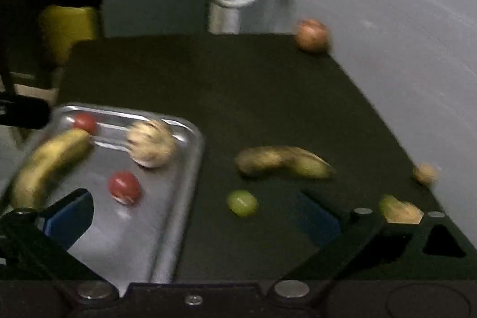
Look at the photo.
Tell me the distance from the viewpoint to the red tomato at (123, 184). 12.6 inches
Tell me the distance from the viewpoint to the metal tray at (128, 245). 11.6 inches
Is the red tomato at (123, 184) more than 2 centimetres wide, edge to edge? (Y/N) Y
